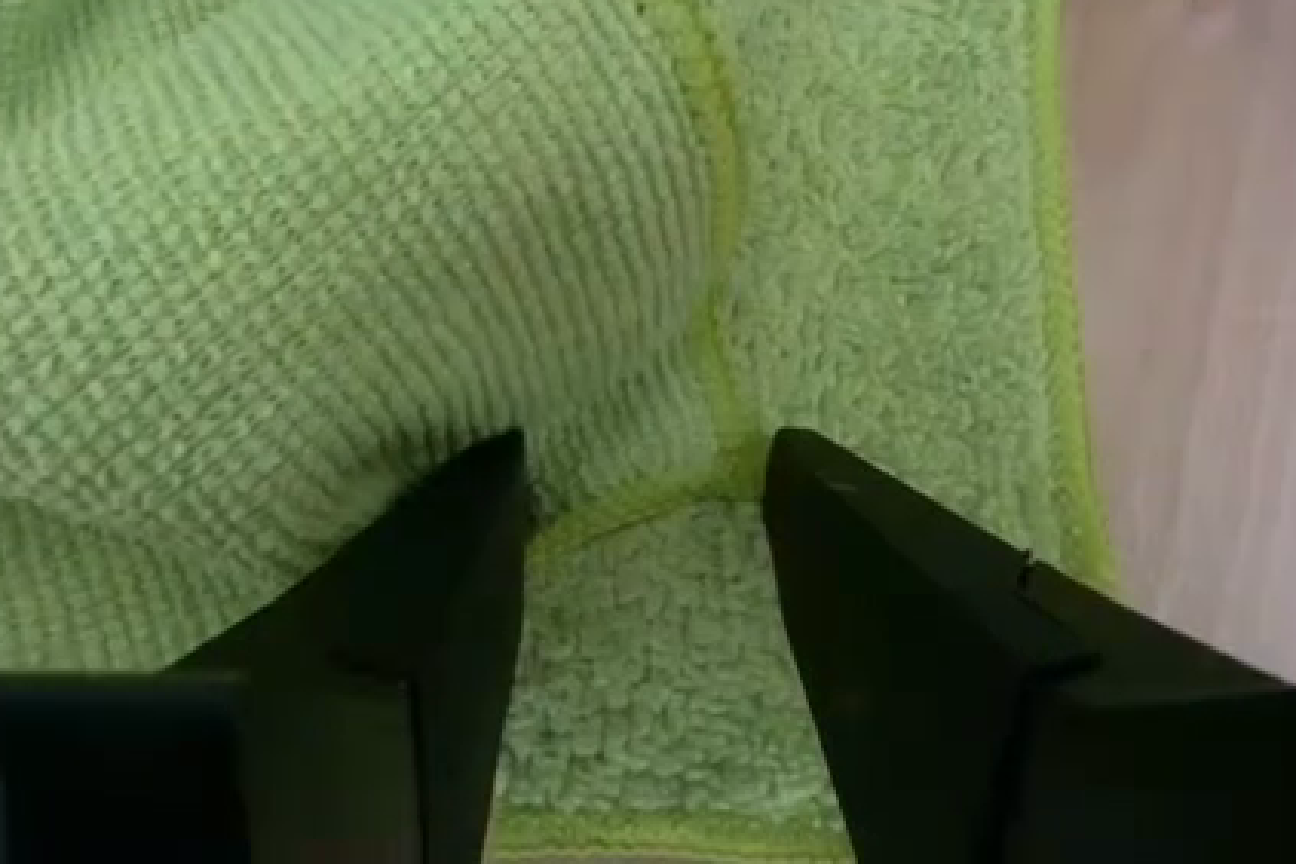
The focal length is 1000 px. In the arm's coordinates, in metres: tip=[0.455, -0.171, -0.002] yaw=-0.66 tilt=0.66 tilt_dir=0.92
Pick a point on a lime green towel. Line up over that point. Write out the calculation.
Lime green towel: at (271, 124)
Where the gripper would land: (645, 495)
Error right in the image ≈ -0.033 m
Error up in the image ≈ 0.026 m
Image right, in the arm's axes = (cos(yaw), sin(yaw)) = (cos(-0.66), sin(-0.66)) = (0.790, -0.613)
Image up, in the arm's axes = (-sin(yaw), cos(yaw)) = (0.613, 0.790)
Move = error right × image right + error up × image up = -0.033 × (0.790, -0.613) + 0.026 × (0.613, 0.790) = (-0.010, 0.041) m
Goal = tip + move = (0.455, -0.171) + (-0.010, 0.041) = (0.445, -0.130) m
Length of the move = √((-0.010)² + 0.041²) = 0.042 m
Already lined up (within 0.02 m)? 0.042 ≥ 0.02, so no
